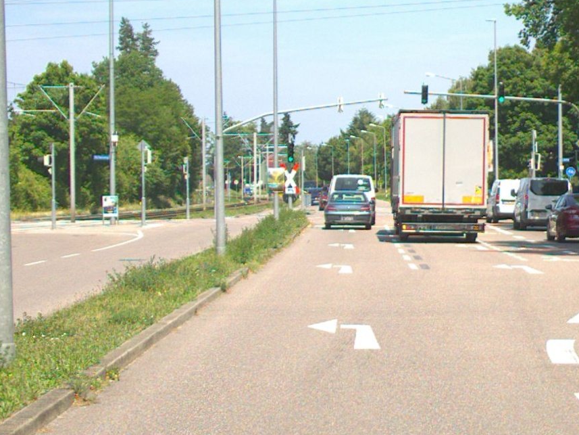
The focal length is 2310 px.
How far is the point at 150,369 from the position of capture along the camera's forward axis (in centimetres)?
1977

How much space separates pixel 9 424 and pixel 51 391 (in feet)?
5.66

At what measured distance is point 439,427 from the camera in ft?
49.2

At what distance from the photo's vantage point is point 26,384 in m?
16.0

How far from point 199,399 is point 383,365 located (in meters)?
3.43

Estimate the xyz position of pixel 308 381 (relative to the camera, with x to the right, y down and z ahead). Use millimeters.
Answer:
(153, 1300, 18489)

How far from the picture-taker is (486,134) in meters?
65.3

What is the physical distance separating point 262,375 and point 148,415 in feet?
11.1

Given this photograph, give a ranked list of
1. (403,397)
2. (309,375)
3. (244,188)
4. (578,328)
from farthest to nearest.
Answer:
(244,188), (578,328), (309,375), (403,397)

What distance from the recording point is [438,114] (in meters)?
65.1

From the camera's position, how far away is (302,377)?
747 inches

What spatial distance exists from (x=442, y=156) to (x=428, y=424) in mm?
50414

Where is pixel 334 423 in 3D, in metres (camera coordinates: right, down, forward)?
(0.30, 1.35, 15.29)

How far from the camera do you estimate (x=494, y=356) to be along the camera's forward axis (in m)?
21.2

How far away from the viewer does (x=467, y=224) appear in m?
65.6

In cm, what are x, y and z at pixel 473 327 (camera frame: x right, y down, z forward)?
(203, 121, 2562)

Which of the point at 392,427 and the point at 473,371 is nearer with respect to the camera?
the point at 392,427

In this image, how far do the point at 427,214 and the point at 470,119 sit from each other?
9.60 ft

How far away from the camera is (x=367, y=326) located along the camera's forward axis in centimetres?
2578

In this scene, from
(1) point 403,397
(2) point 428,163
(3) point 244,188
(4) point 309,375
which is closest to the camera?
(1) point 403,397

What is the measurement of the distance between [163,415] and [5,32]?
12.6 feet

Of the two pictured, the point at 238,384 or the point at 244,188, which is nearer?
the point at 238,384
